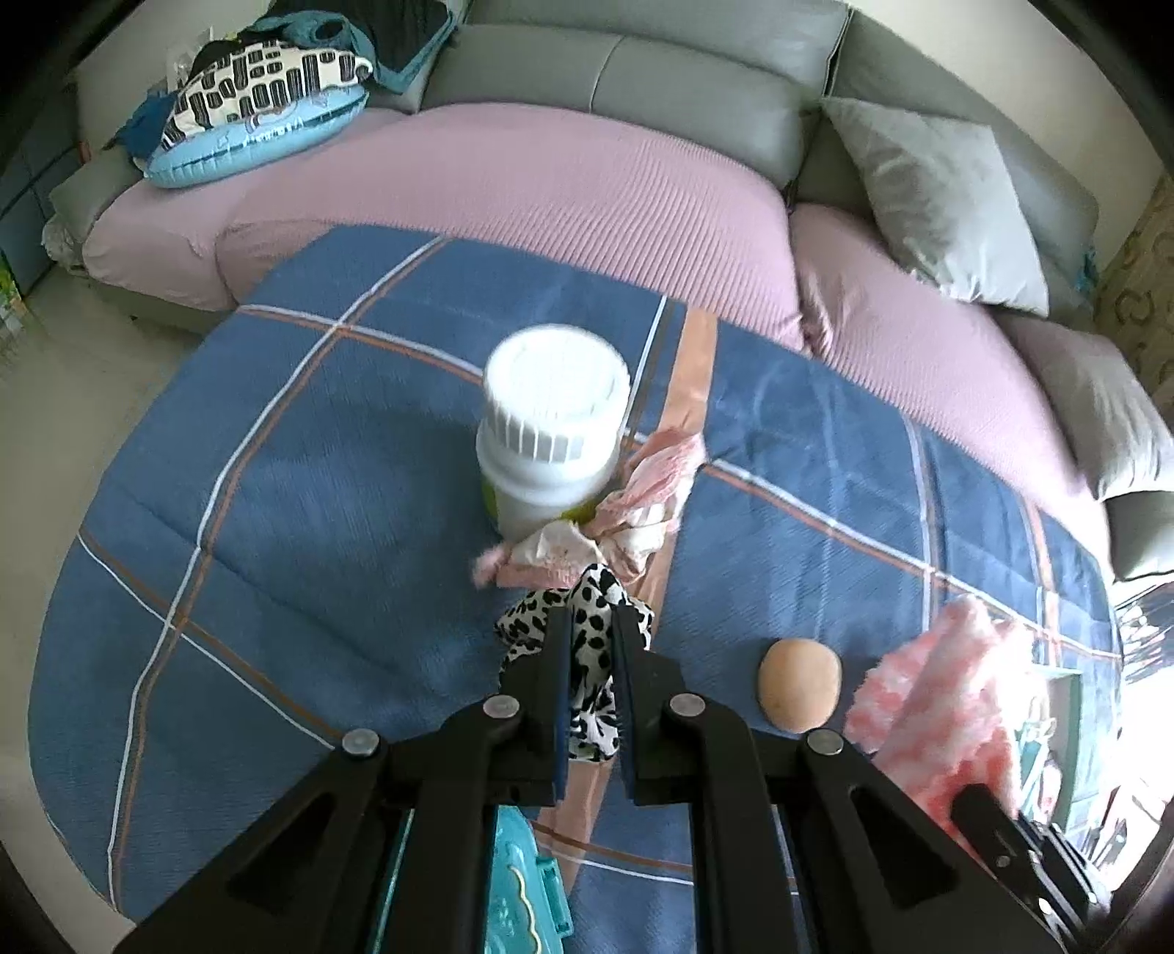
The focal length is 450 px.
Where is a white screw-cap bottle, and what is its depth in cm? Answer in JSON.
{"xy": [549, 432], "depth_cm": 13.9}
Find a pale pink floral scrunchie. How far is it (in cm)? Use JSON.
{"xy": [624, 514], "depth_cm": 16.7}
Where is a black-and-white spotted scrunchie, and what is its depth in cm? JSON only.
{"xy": [587, 653], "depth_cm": 11.6}
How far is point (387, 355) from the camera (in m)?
0.248
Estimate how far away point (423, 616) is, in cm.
19.2
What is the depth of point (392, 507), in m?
0.211
